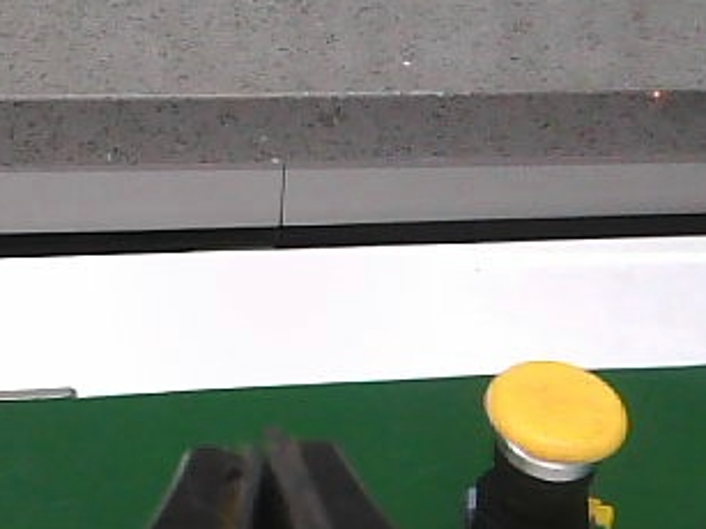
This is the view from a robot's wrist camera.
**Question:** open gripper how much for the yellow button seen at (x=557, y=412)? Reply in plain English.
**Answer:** The breadth of the yellow button seen at (x=557, y=412) is about 0.04 m.

